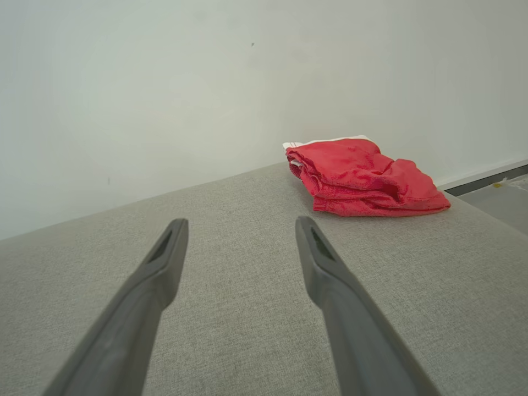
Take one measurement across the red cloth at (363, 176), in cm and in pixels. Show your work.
Physical span ≈ 14.9 cm
Edge pixels: (298, 176), (430, 178)
Span in pixels = sqrt((430 - 298)^2 + (178 - 176)^2) = 132 px
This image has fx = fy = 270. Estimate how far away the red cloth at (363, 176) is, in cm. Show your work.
Depth = focal length * physical span / span in pixels = 270 * 14.9 / 132 = 30.5 cm
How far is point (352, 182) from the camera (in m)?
0.278
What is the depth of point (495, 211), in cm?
77.8
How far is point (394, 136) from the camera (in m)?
0.705
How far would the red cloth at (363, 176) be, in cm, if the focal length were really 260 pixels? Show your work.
Depth = focal length * physical span / span in pixels = 260 * 14.9 / 132 = 29.3 cm
